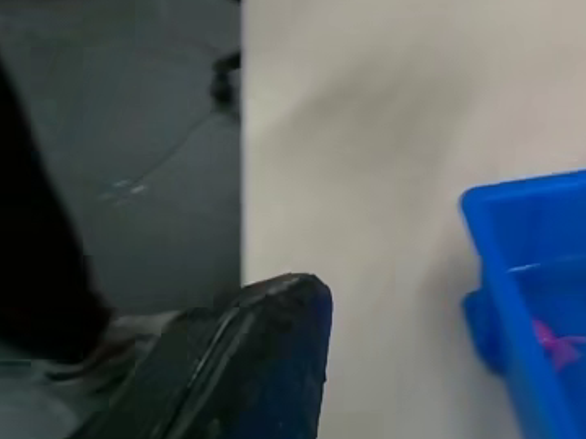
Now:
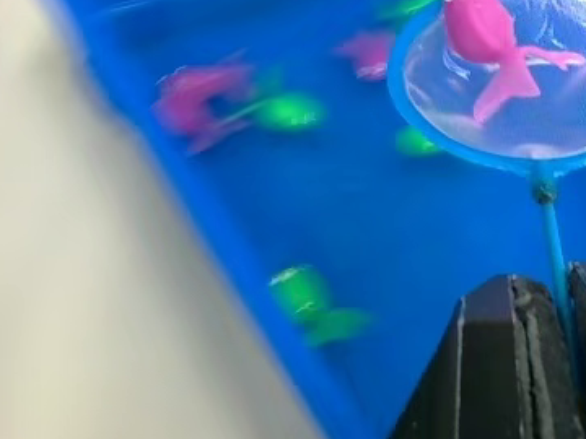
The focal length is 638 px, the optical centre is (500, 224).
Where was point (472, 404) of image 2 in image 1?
on the gripper
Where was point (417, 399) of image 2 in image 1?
on the gripper
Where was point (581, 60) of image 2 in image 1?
out of view
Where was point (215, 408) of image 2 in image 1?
out of view
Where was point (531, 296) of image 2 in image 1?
on the gripper
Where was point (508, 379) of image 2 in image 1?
on the gripper
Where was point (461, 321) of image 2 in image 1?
on the gripper
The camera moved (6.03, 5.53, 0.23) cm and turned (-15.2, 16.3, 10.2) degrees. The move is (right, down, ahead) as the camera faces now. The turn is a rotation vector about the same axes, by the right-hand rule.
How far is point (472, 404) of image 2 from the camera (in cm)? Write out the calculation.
Same point in image 1: it moves with the camera, so can't triangulate
Estimated depth ~ 6.3 cm
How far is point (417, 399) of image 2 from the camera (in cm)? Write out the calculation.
Same point in image 1: it moves with the camera, so can't triangulate
Estimated depth ~ 6.7 cm
